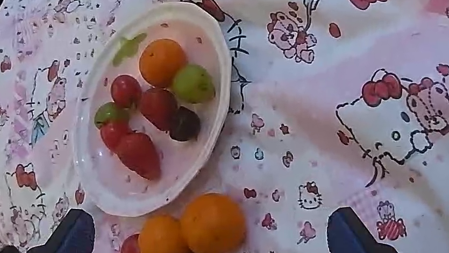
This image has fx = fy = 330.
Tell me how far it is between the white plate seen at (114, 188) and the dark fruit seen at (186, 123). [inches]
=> About 3.9 in.
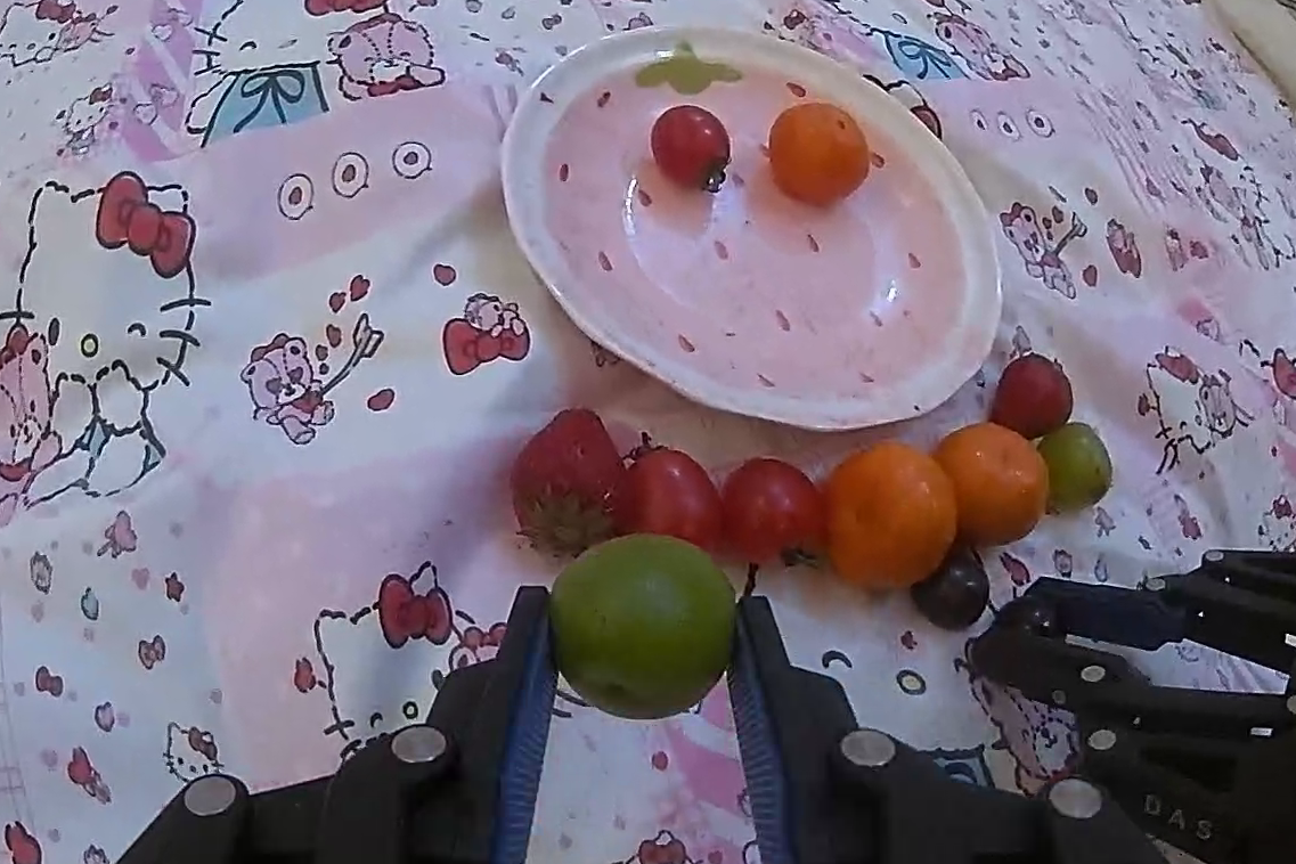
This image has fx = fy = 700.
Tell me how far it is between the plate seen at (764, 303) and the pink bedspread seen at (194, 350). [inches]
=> About 7.9 in.
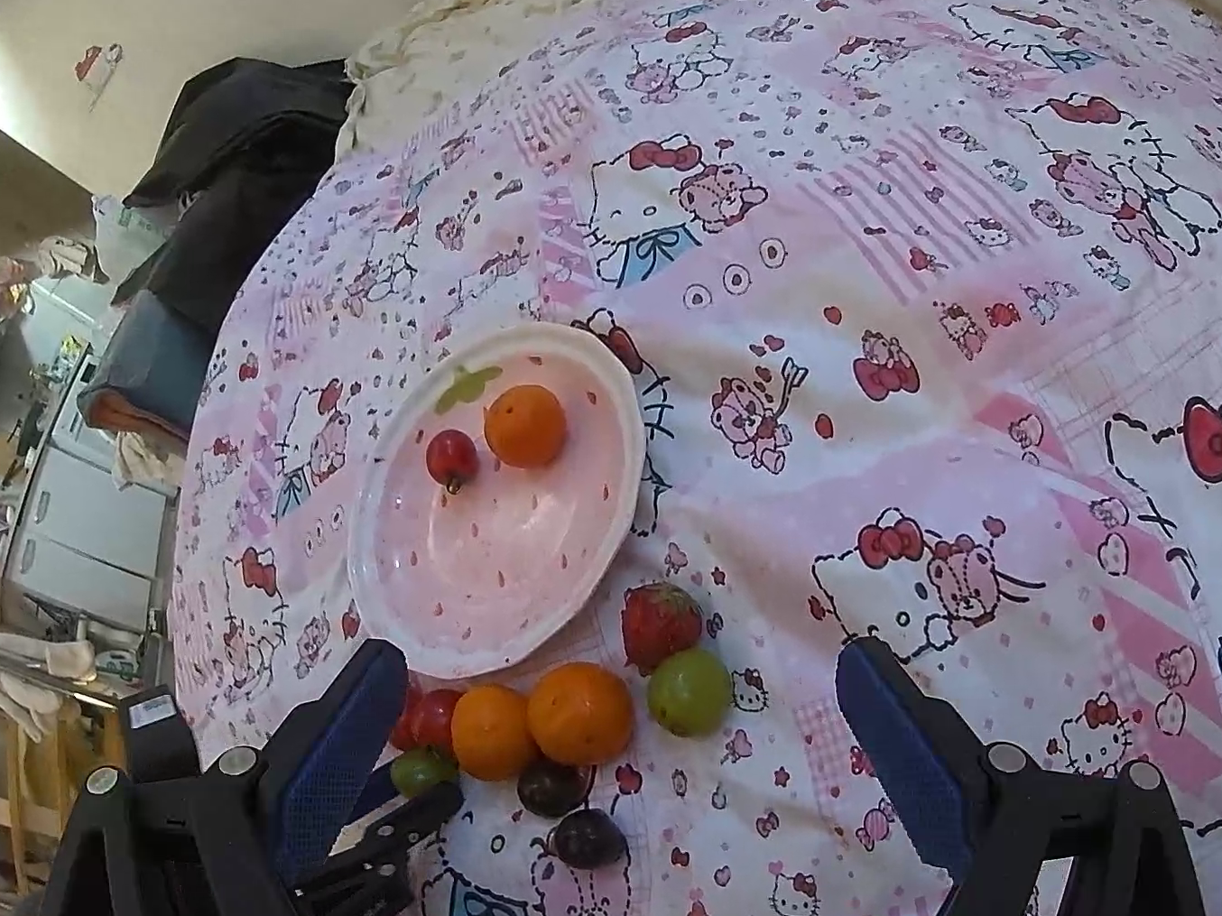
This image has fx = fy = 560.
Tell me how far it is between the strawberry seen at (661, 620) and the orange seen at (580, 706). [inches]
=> About 1.8 in.
